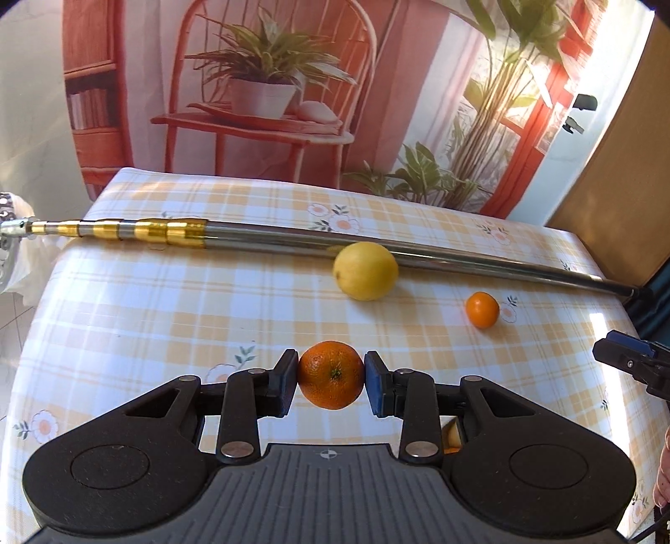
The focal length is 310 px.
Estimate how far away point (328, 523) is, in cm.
4.1
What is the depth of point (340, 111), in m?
0.598
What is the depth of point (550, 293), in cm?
38.4
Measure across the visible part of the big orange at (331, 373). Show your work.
Physical span ~ 3.3 cm
Edges: (331, 340), (331, 410)
Span in the image = 410 - 340 = 70 px
